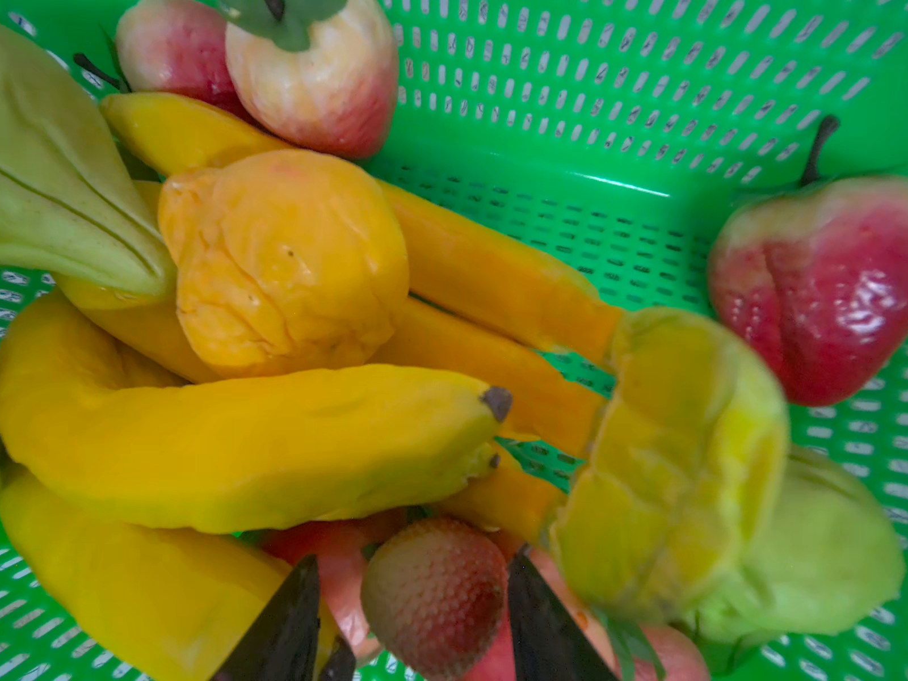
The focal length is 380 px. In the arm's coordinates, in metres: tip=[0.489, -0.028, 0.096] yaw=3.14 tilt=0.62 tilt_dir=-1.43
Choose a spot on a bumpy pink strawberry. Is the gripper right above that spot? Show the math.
Bumpy pink strawberry: at (434, 589)
Going straight down, the gripper lands at: (411, 578)
Error right in the picture ≈ 0.006 m
Error up in the picture ≈ -0.002 m
Picture right, in the arm's axes = (cos(yaw), sin(yaw)) = (cos(3.14), sin(3.14)) = (-1.000, 0.002)
Picture up, in the arm's axes = (-sin(yaw), cos(yaw)) = (-0.002, -1.000)
Move = error right × picture right + error up × picture up = 0.006 × (-1.000, 0.002) + (-0.002) × (-0.002, -1.000) = (-0.006, 0.002) m
Goal = tip + move = (0.489, -0.028) + (-0.006, 0.002) = (0.483, -0.026) m
Distance to move = √((-0.006)² + 0.002²) = 0.006 m
Lined up (within 0.02 m)? 0.006 < 0.02, so yes
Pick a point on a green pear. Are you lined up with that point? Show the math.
Green pear: at (4, 164)
Going straight down, the gripper lands at: (411, 578)
Error right in the picture ≈ -0.110 m
Error up in the picture ≈ 0.103 m
Picture right, in the arm's axes = (cos(yaw), sin(yaw)) = (cos(3.14), sin(3.14)) = (-1.000, 0.002)
Picture up, in the arm's axes = (-sin(yaw), cos(yaw)) = (-0.002, -1.000)
Move = error right × picture right + error up × picture up = -0.110 × (-1.000, 0.002) + 0.103 × (-0.002, -1.000) = (0.110, -0.103) m
Goal = tip + move = (0.489, -0.028) + (0.110, -0.103) = (0.599, -0.131) m
Distance to move = √(0.110² + (-0.103)²) = 0.151 m
Lined up (within 0.02 m)? 0.151 ≥ 0.02, so no
